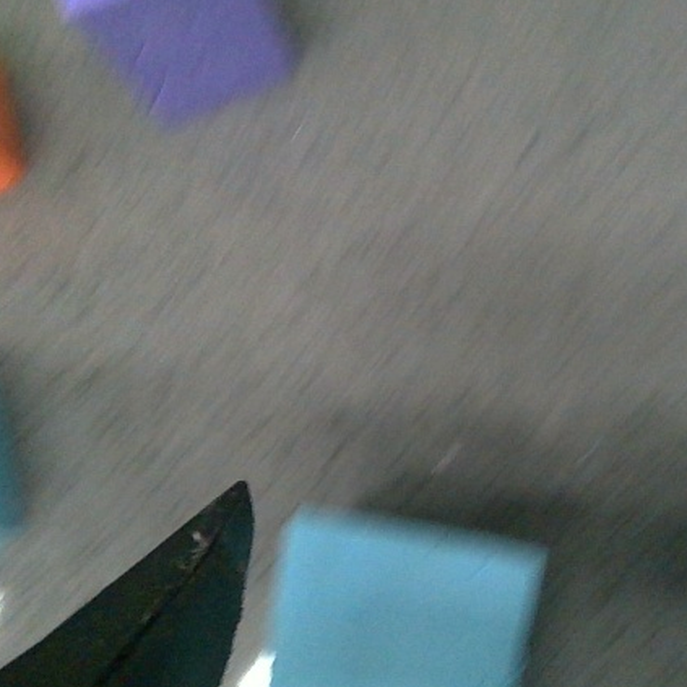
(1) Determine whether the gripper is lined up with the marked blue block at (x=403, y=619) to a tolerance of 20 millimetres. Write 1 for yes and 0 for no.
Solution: 0
